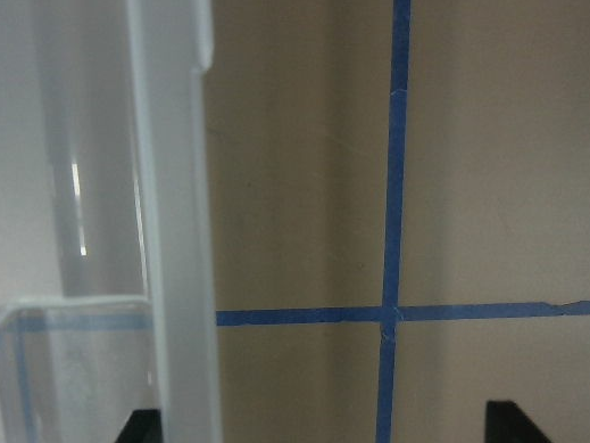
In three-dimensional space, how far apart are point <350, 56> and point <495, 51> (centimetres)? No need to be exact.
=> 8 centimetres
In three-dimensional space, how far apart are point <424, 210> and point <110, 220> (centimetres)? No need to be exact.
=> 18 centimetres
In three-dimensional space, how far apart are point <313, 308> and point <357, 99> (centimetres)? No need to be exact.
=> 13 centimetres
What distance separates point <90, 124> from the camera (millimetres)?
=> 290 millimetres
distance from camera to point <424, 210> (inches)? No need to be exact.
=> 13 inches
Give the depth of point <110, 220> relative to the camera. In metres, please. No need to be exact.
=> 0.30 metres
